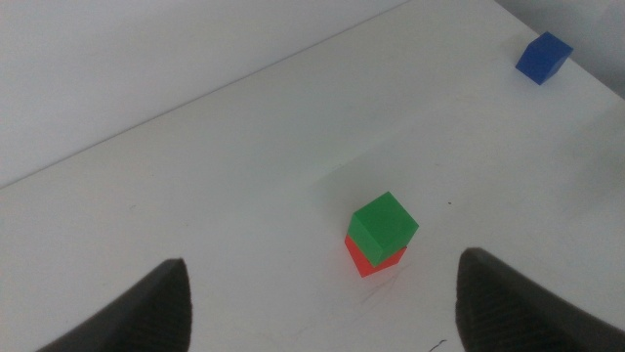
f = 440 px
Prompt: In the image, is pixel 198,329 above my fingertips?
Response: no

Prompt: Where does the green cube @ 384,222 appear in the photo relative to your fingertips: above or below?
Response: above

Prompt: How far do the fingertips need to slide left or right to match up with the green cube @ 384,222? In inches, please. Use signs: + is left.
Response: -2.8

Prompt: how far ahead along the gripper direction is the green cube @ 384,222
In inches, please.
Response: 12.2

